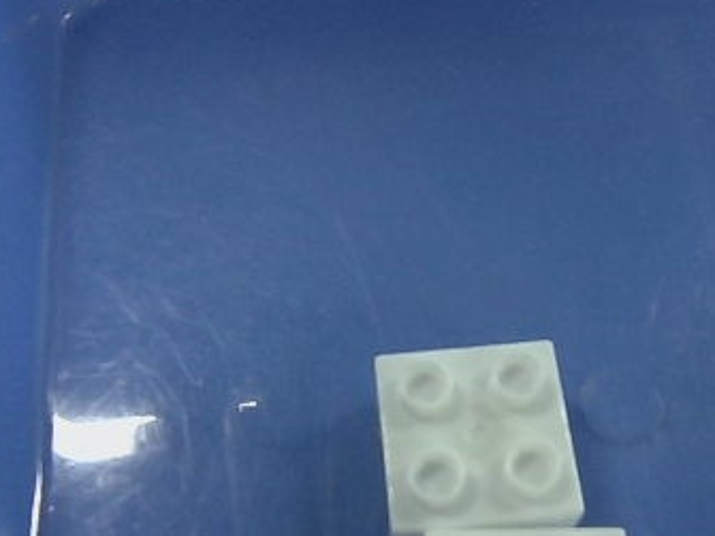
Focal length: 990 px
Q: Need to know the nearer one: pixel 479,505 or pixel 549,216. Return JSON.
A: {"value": "pixel 479,505"}
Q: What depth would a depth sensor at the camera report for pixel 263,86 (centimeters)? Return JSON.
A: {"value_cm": 22.9}
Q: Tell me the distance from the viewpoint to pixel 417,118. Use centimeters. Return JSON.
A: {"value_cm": 22.3}
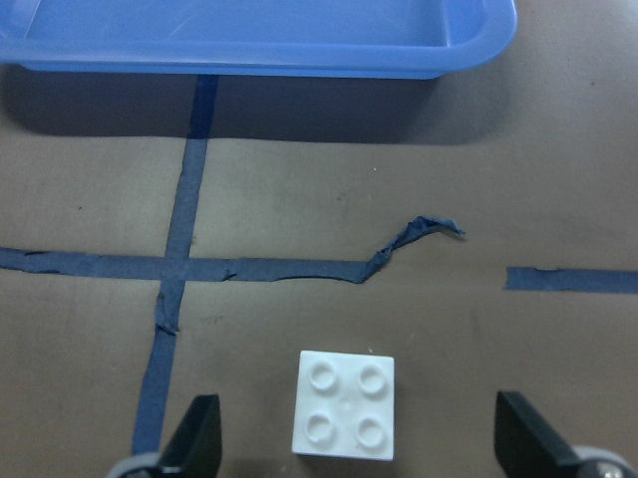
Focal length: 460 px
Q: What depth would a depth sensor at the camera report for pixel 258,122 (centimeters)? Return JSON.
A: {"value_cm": 21.9}
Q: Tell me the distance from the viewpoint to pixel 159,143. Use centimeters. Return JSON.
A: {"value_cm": 21.4}
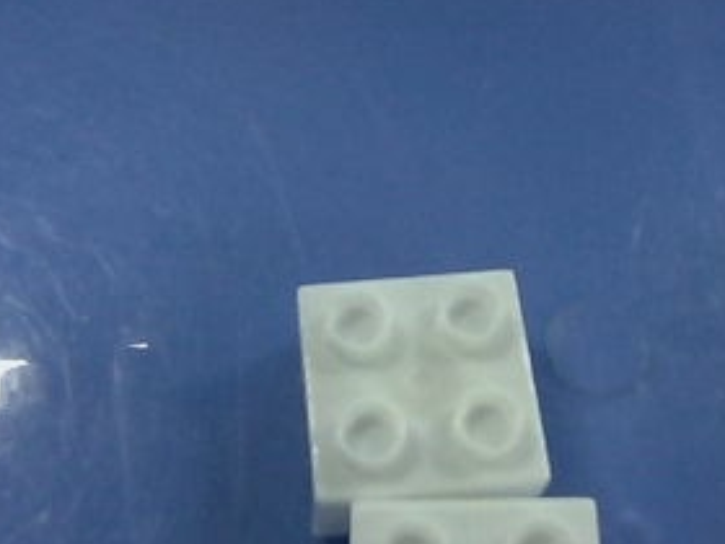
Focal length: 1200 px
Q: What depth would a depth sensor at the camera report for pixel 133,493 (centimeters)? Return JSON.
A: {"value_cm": 18.0}
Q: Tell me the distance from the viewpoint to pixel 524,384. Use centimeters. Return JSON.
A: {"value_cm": 16.7}
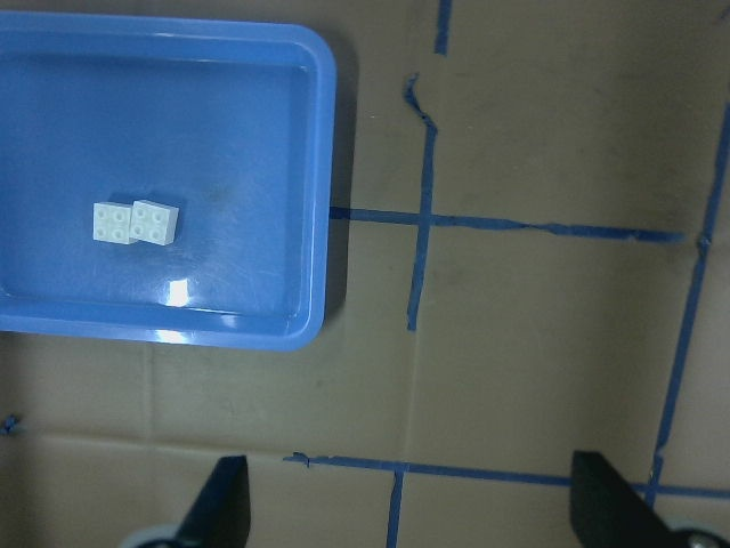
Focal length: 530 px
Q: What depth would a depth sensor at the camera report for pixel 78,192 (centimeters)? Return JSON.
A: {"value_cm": 47.1}
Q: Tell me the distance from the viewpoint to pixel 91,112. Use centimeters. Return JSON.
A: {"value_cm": 45.5}
